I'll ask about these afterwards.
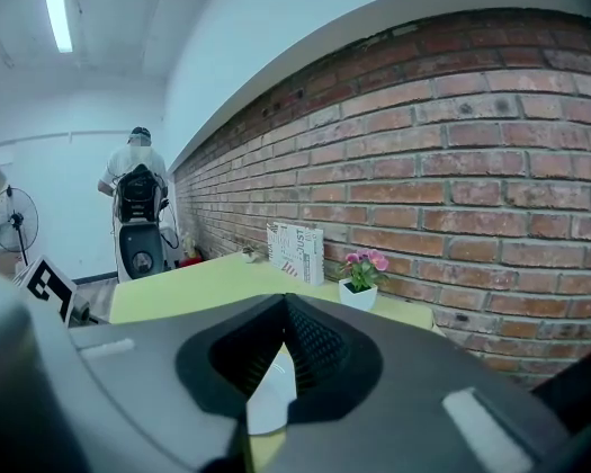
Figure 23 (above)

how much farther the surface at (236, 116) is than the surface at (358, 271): 14.1 inches.
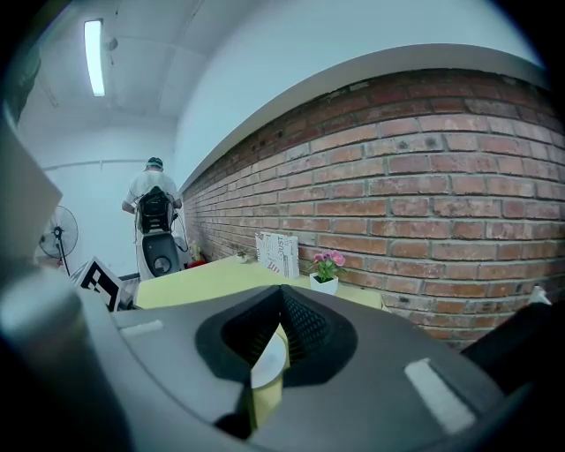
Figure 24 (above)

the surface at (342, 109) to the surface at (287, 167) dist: 11.9 inches.
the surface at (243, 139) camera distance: 25.5 inches.
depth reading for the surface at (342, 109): 14.0 inches.
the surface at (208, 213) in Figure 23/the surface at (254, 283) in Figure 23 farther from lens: The surface at (208, 213) in Figure 23.
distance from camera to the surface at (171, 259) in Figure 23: 68.7 inches.
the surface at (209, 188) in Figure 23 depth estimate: 43.3 inches.
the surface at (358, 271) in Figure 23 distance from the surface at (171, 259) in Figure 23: 83.5 inches.
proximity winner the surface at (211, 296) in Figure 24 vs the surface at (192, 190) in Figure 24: The surface at (211, 296) in Figure 24.
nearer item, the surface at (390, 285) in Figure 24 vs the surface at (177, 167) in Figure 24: The surface at (390, 285) in Figure 24.
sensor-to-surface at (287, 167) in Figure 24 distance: 21.2 inches.
